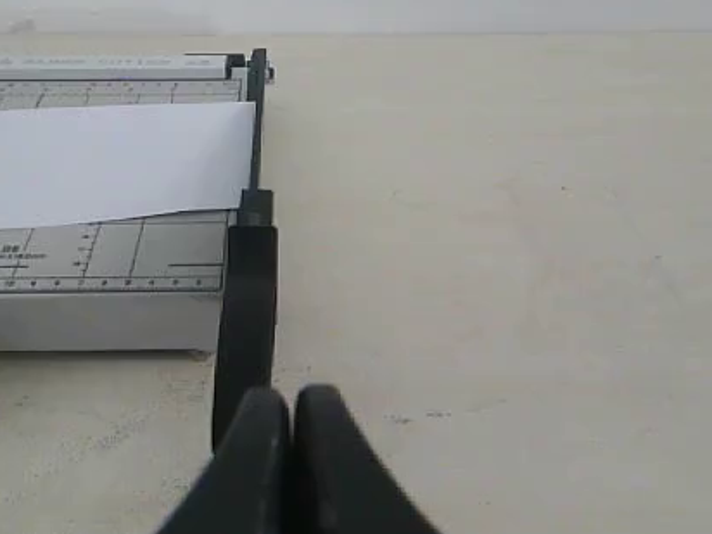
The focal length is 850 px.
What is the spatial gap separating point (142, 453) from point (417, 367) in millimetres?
120

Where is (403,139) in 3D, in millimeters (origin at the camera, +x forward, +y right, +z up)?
(525, 29, 79)

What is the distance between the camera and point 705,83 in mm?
594

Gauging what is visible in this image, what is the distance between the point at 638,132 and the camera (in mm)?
537

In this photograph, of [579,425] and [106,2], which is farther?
[106,2]

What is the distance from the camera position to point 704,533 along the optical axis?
31.3 cm

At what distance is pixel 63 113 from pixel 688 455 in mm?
346

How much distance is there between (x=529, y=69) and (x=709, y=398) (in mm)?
310

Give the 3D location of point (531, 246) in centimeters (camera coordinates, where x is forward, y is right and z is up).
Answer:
(44.1, 8.9, 1.1)

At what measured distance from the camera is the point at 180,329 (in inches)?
14.17

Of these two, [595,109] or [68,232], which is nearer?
[68,232]

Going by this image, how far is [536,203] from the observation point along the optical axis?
1.549 feet

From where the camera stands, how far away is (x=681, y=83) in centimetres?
59.3

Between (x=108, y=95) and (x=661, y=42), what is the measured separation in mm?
411

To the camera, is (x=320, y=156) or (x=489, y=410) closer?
(x=489, y=410)

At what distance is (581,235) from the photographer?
0.450 meters

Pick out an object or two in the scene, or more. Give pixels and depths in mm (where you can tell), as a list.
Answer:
- trimmer [25,275]: 349 mm
- blade handle [244,317]

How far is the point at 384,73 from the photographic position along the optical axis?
1.967 ft
